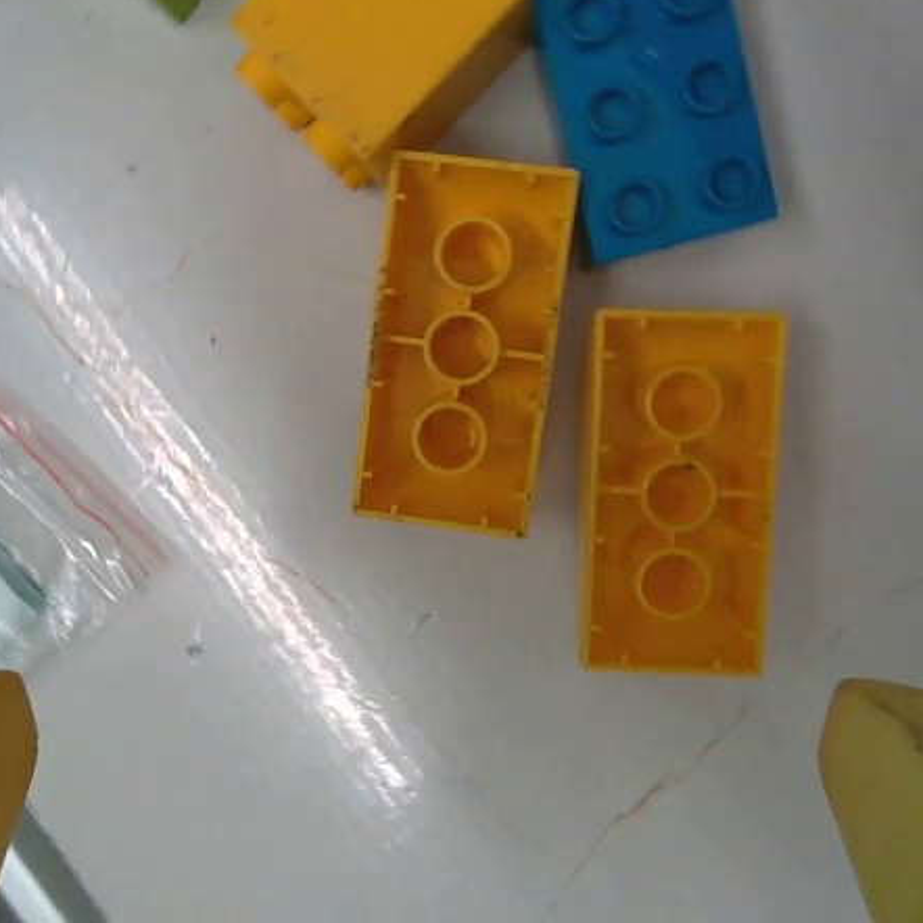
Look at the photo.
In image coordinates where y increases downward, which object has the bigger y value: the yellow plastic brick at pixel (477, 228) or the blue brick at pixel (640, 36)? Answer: the yellow plastic brick
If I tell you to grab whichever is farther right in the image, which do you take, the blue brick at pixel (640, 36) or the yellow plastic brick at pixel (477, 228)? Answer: the blue brick
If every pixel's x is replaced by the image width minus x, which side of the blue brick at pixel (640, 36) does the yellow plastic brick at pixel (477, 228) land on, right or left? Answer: right
